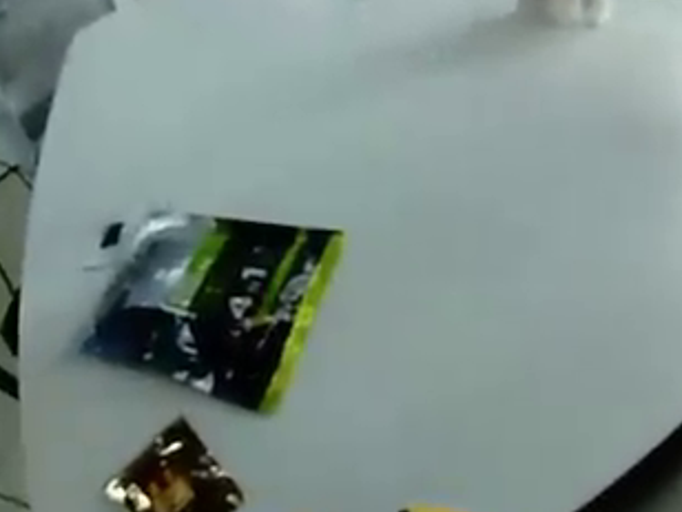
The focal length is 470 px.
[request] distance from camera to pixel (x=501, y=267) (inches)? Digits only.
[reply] 9.6
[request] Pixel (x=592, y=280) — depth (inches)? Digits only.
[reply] 8.9
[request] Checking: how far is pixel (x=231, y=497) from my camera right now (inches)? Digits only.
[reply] 7.7
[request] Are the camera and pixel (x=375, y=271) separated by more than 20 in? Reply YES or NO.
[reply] NO
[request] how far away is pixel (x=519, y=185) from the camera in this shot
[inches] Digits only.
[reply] 11.0
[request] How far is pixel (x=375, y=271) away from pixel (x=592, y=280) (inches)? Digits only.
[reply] 4.7
